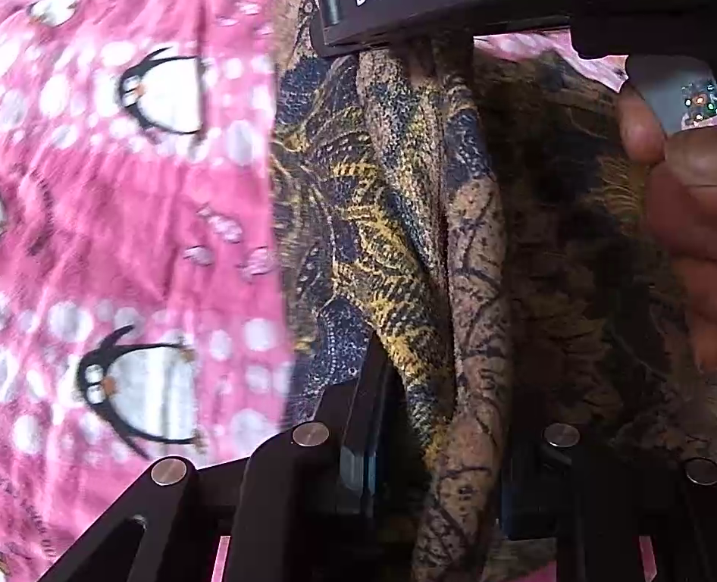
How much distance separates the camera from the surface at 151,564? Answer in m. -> 0.055 m
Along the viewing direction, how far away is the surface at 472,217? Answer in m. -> 0.088 m
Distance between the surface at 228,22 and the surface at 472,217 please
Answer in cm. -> 21.6 cm
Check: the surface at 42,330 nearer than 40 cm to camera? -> yes
